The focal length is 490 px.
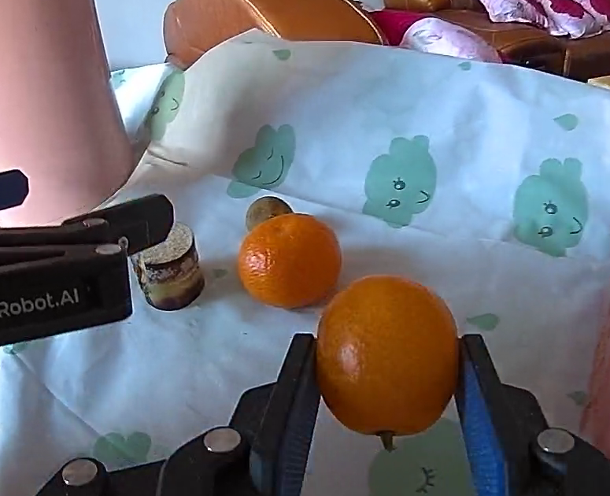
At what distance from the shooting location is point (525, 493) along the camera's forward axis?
6.3cm

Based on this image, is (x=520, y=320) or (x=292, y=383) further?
(x=520, y=320)

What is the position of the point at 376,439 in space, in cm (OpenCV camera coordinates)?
(2.4, 6.9, 16.4)

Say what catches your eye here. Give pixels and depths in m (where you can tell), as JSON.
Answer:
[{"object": "cut round fruit", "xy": [173, 268], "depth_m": 0.217}, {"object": "small brown-green fruit", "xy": [268, 209]}]

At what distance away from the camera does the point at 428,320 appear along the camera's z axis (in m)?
0.106

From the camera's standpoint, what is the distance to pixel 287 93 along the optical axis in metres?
0.326

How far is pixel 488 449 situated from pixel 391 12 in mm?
1492

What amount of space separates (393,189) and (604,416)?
197 millimetres

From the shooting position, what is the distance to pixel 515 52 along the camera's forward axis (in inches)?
68.40

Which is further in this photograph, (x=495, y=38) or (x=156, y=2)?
(x=156, y=2)

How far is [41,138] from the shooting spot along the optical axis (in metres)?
0.282

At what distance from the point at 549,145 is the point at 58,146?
1.020 feet

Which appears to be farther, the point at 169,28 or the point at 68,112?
the point at 169,28

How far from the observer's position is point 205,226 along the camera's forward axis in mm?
283

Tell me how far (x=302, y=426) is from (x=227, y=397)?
102 millimetres

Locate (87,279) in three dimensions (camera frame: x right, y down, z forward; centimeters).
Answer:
(-5.6, 0.8, 11.6)

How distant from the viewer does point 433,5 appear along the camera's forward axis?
2102 millimetres

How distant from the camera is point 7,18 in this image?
0.231 meters
